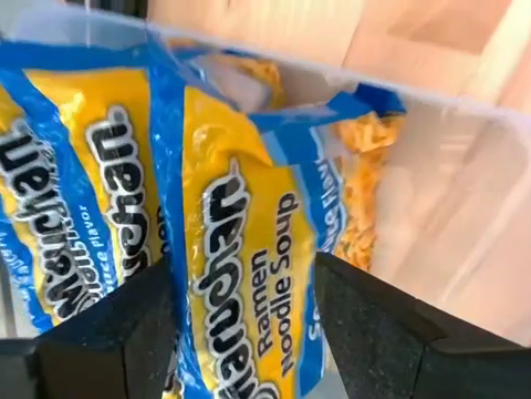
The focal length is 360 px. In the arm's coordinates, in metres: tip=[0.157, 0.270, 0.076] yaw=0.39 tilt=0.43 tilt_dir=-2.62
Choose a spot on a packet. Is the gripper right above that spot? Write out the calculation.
Packet: pixel (256, 192)
Spot straight below the gripper: (246, 265)
Error right in the image ≈ 0.003 m
Error up in the image ≈ 0.027 m
Image right, in the arm's axes = (cos(yaw), sin(yaw)) = (cos(0.39), sin(0.39)) = (0.925, 0.380)
Image up, in the arm's axes = (-sin(yaw), cos(yaw)) = (-0.380, 0.925)
Move = error right * image right + error up * image up = 0.003 * (0.925, 0.380) + 0.027 * (-0.380, 0.925) = (-0.007, 0.026) m
New position = tip + move = (0.157, 0.270) + (-0.007, 0.026) = (0.150, 0.296) m
Length of the move = sqrt((-0.007)^2 + 0.026^2) = 0.027 m
Lined up (within 0.02 m)? 0.027 >= 0.02, so no
